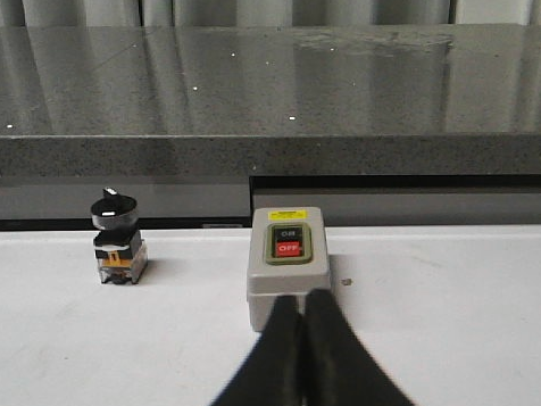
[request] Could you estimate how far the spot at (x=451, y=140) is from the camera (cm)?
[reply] Maybe 50.4 cm.
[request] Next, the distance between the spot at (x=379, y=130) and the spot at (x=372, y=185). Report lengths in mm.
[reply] About 59 mm.
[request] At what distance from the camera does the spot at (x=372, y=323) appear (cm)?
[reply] Maybe 41.7 cm.
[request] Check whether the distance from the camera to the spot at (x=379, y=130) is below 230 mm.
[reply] Nope
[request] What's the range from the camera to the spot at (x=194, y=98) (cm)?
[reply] Estimated at 62.9 cm.
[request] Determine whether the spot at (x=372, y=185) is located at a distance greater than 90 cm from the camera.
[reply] Nope
